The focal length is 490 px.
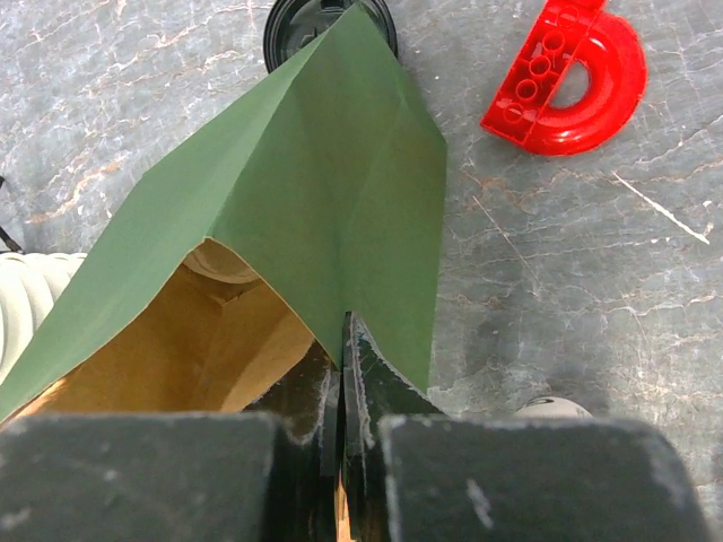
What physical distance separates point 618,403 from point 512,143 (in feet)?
0.610

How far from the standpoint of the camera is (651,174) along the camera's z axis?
1.006 feet

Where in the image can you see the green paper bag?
(325, 204)

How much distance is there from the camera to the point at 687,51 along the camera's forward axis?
11.70 inches

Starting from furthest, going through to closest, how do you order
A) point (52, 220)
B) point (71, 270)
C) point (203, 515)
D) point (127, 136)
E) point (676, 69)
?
point (52, 220), point (127, 136), point (71, 270), point (676, 69), point (203, 515)

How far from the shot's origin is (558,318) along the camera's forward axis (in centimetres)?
33.1

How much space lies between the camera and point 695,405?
0.301 metres

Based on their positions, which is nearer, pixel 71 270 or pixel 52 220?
pixel 71 270

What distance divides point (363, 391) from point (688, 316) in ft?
0.956

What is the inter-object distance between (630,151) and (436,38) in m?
0.157

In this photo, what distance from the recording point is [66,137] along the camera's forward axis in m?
0.533

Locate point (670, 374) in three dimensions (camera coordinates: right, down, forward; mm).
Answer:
(192, 64, 306)

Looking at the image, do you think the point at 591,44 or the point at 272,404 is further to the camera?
the point at 591,44

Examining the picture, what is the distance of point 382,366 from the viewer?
0.102 m

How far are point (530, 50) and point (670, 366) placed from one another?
21.8cm

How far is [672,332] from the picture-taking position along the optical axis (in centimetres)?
30.5

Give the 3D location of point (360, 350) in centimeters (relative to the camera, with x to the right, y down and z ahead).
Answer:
(0.0, 1.8, 11.2)

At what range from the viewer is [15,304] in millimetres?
284
